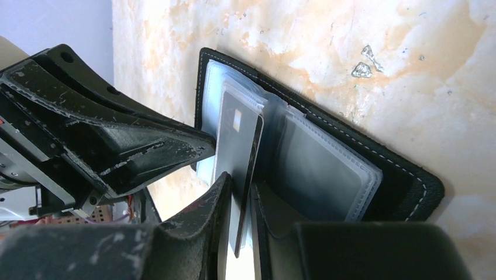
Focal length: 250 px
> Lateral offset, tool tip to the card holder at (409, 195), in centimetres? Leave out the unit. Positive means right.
+6
